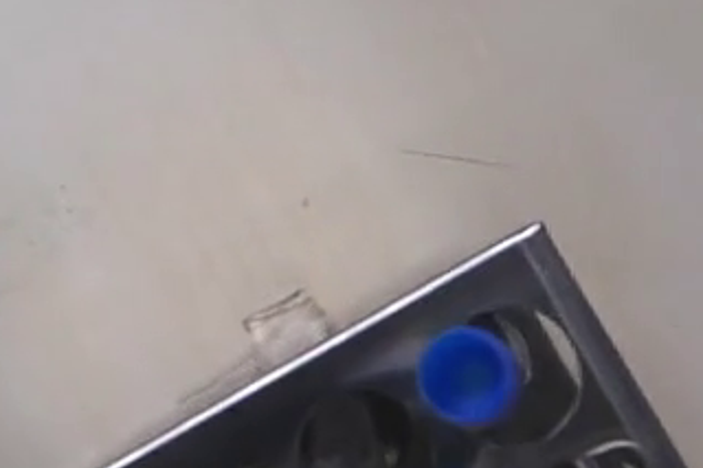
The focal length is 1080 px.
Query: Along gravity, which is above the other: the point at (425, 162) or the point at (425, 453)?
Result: The point at (425, 453).
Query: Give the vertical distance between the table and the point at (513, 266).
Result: 8.6 cm.
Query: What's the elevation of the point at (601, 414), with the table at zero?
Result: 8.6 cm.
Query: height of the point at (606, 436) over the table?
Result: 8.6 cm.
